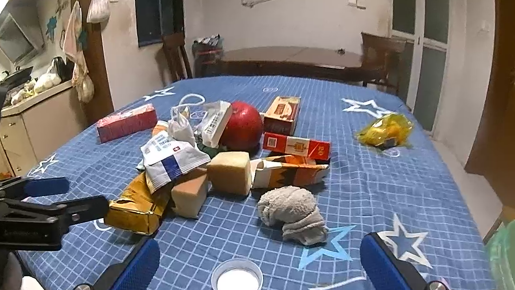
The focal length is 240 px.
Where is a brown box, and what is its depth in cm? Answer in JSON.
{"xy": [281, 116], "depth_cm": 40.6}
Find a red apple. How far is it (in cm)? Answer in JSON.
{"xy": [244, 128], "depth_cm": 32.4}
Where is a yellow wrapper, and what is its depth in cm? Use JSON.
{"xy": [391, 130], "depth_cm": 35.4}
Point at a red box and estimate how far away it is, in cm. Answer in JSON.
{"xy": [112, 127], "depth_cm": 40.9}
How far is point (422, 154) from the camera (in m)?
0.350
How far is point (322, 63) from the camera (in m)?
1.095
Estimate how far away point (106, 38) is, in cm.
114.2
